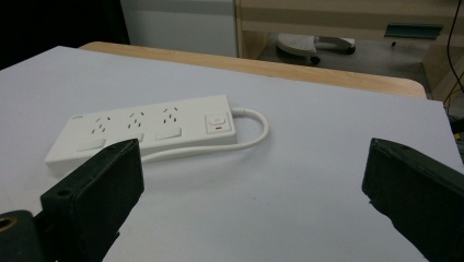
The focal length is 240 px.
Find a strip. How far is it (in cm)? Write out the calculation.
Pixel: (148, 131)
Endpoints: (52, 147), (231, 115)
Span in pixels = √((231 − 52)² + (147 − 115)²) = 182 px
Actual span ≈ 21.1 cm
Depth = focal length × actual span ÷ span in pixels = 240 × 21.1 ÷ 182 = 27.8 cm
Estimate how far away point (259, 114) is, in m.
0.313
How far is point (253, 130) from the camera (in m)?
0.305
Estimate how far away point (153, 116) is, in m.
0.302
